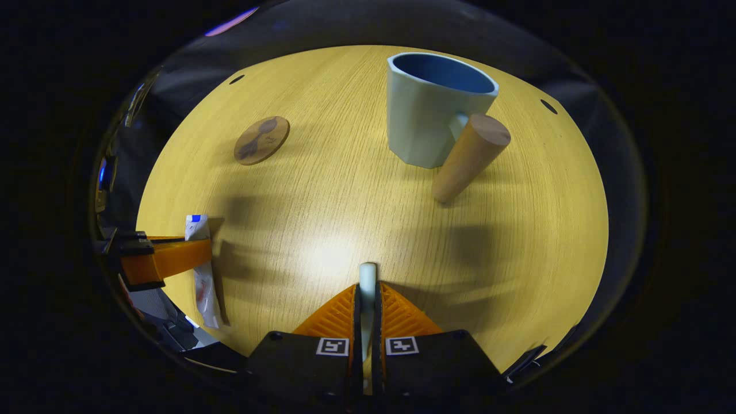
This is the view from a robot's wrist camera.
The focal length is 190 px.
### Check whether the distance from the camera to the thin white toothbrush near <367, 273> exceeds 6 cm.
Yes.

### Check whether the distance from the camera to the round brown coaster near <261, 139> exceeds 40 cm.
No.

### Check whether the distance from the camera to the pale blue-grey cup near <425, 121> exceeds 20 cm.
No.

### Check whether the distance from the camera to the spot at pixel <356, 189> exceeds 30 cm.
No.

